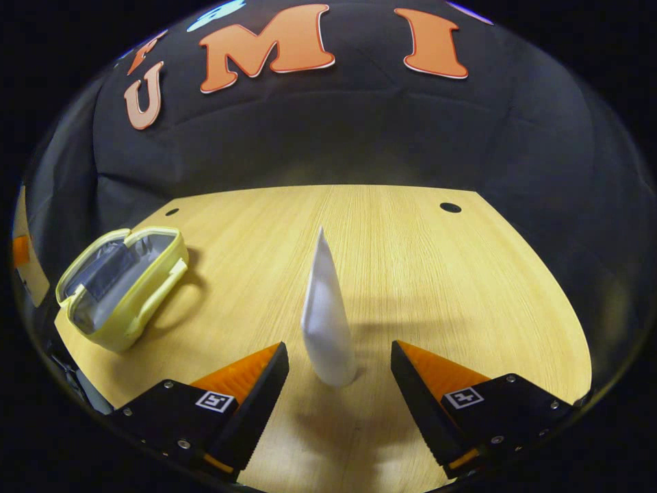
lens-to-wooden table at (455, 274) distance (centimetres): 29
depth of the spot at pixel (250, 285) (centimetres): 31
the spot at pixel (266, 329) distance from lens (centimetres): 24
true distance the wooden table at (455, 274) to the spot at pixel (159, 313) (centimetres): 47
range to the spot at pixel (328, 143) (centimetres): 50
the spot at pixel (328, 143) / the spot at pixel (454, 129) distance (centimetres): 33
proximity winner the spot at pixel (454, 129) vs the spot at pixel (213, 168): spot at pixel (454, 129)
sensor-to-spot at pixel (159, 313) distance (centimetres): 26
